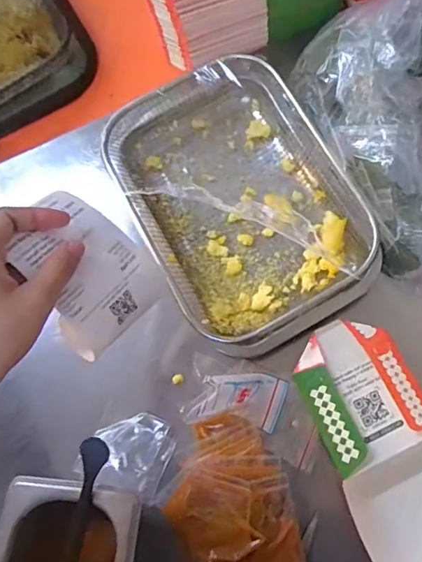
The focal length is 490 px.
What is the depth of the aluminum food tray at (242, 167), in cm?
53.9
